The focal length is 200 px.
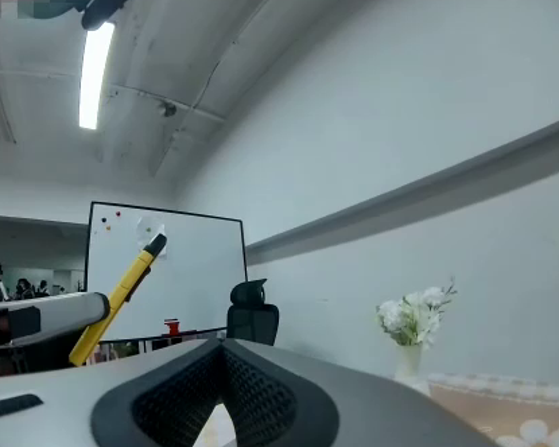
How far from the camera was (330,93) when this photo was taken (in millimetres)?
1296

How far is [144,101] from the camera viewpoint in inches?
74.69

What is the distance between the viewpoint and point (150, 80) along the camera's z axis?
5.536ft

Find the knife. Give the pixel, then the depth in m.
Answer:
(121,290), 0.133 m

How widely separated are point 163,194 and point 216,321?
2596 mm

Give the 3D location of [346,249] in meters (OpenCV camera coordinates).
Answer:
(0.420, 0.156, 1.276)

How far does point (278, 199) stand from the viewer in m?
1.539

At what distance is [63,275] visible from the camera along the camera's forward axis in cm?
397.3

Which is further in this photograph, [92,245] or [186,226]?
[186,226]

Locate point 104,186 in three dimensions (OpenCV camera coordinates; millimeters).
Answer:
(-2620, -650, 2376)

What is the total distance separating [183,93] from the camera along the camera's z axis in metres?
1.989

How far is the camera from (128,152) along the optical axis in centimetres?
257.9

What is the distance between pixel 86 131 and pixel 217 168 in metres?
2.089

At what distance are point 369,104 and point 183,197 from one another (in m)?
2.685

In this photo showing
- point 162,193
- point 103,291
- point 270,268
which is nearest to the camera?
point 103,291

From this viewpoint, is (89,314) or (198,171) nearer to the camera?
(89,314)

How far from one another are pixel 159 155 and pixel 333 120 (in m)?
2.659

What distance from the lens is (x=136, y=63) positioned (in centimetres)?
141.2
